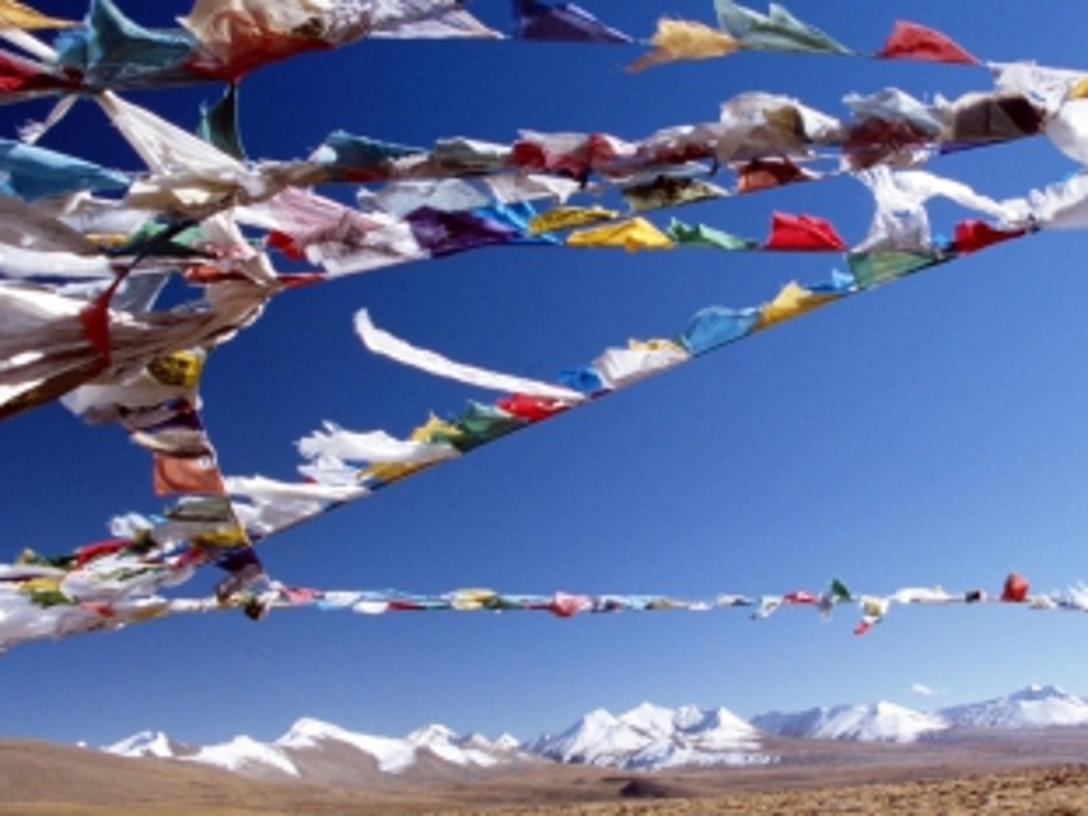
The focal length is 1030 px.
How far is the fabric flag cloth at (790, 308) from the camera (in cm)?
281.1
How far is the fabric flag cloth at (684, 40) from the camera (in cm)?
206.1
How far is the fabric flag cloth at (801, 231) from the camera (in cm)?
256.4
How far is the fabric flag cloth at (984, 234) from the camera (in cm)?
245.7
